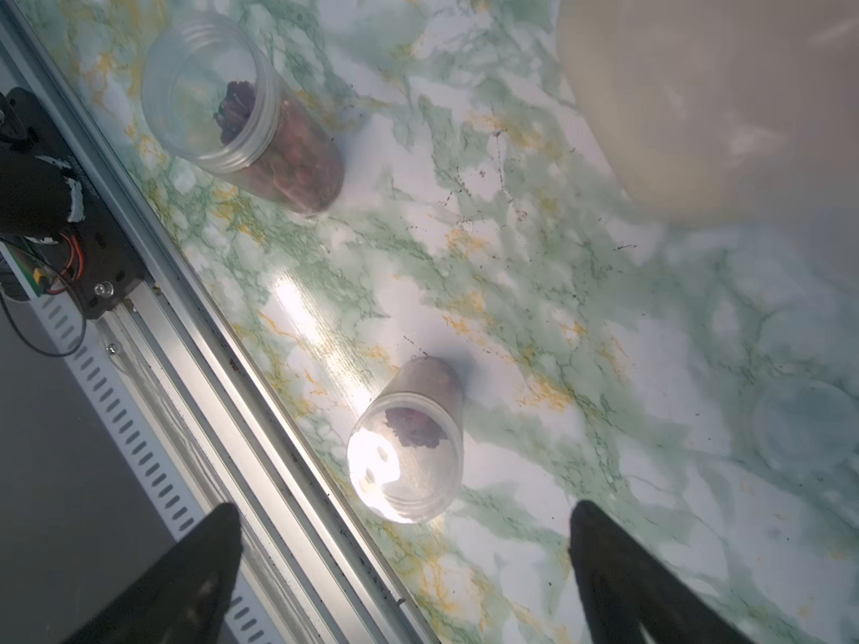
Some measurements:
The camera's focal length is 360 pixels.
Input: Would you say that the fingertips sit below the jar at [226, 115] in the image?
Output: yes
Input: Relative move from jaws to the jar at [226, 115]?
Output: 8.6 cm to the left, 9.1 cm up, 13.8 cm forward
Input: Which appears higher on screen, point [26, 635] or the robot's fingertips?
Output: the robot's fingertips
